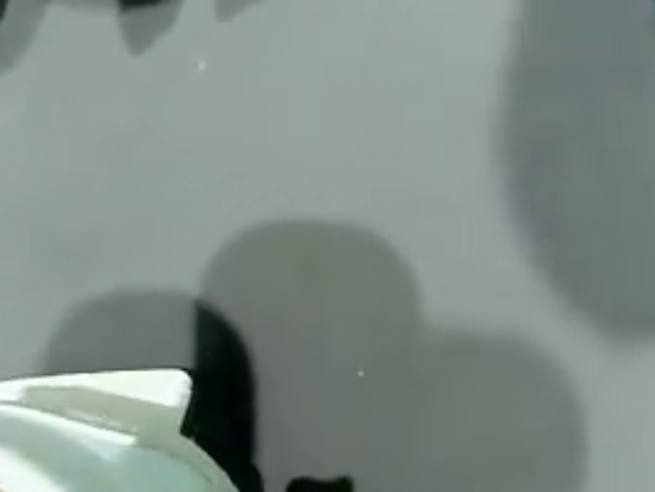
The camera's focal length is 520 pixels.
Question: Please report the distance between the lens and the spot at pixel [409, 416].
Answer: 0.17 m.

Question: Please report the distance between the lens and the spot at pixel [228, 428].
Answer: 0.15 m.

Question: Please report the distance between the lens and the spot at pixel [510, 246].
Answer: 0.19 m.

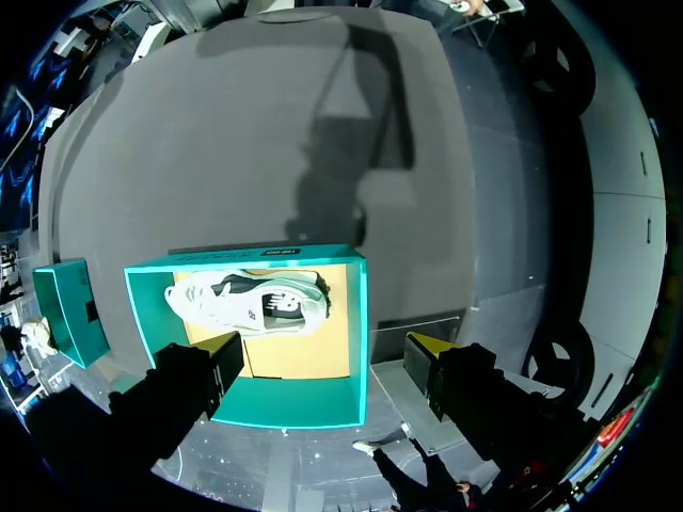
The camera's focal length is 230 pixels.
Question: Please report the distance between the lens and the spot at pixel [253, 290].
Answer: 0.30 m.

Question: Please report the distance between the lens and the spot at pixel [317, 131].
Answer: 0.37 m.

Question: Please report the distance between the lens and the spot at pixel [333, 138].
Answer: 0.37 m.

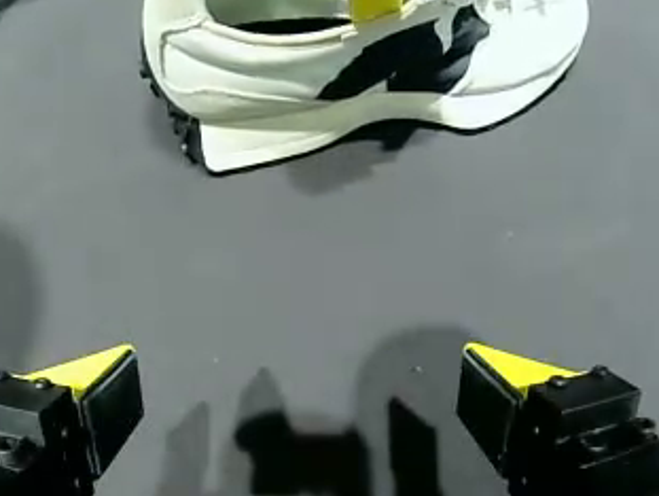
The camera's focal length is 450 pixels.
Question: Please report the distance between the lens and the spot at pixel [274, 352].
Answer: 0.22 m.

Question: Please report the distance between the lens and the spot at pixel [270, 308].
Answer: 0.22 m.

Question: Please report the distance between the lens and the spot at pixel [325, 187].
Answer: 0.25 m.

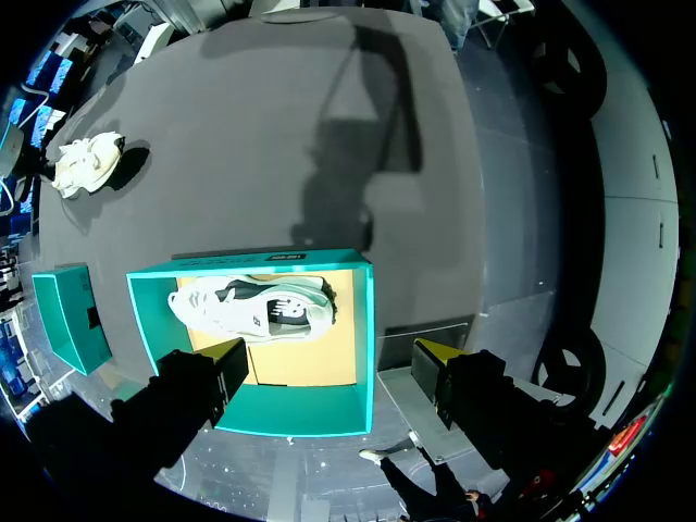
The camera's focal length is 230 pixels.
Question: Please report the distance between the lens and the spot at pixel [210, 249].
Answer: 0.39 m.

Question: Please report the distance between the lens and the spot at pixel [374, 448].
Answer: 0.49 m.

Question: Please report the distance between the lens and the spot at pixel [430, 195].
Answer: 0.40 m.

